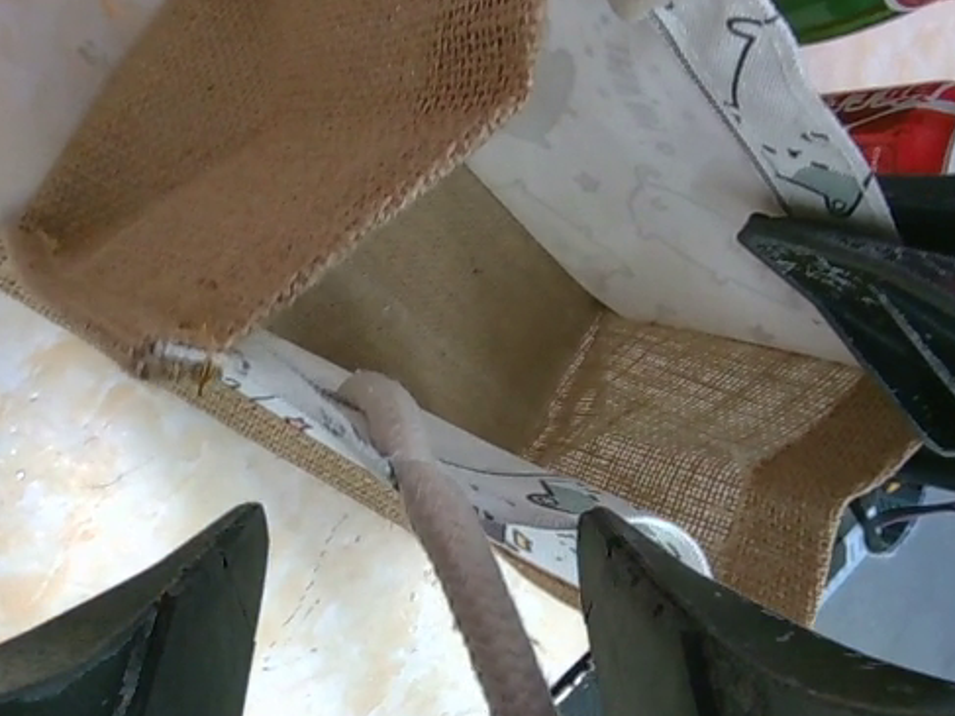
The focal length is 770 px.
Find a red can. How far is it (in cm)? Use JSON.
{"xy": [932, 128], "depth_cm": 27.3}
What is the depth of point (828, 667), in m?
0.074
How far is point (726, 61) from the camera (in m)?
0.165
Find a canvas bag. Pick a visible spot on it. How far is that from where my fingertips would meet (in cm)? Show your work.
Where the fingertips would meet: pixel (422, 527), depth ≈ 14.9 cm
Canvas bag: pixel (261, 222), depth ≈ 14.5 cm
Forward = object depth - fingertip depth = 14.5 - 14.9 = -0.4 cm
Right of the fingertips ≈ -3.1 cm
Down from the fingertips ≈ -5.8 cm
Total distance = √(forward² + right² + down²) = √((-0.4)² + (-3.1)² + (-5.8)²) = 6.6 cm
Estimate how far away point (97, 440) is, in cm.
24.2
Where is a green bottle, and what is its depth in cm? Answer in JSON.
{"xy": [828, 10], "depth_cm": 26.7}
